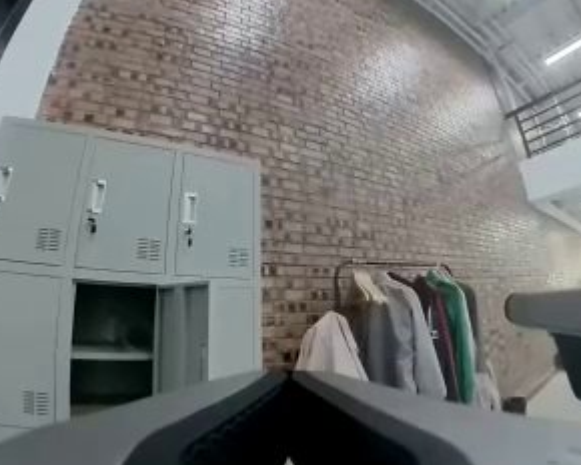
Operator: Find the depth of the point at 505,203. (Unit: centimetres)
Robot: I'd estimate 292.4cm.
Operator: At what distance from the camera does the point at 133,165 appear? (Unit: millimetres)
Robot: Somewhere near 838mm.
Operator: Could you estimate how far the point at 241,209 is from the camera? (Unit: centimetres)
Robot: I'd say 100.0cm.
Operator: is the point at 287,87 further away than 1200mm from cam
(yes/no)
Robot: Yes.
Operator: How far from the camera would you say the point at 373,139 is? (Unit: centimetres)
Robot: 200.6cm.
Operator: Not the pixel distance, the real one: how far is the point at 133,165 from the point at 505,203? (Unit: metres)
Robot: About 3.494m, straight-line.
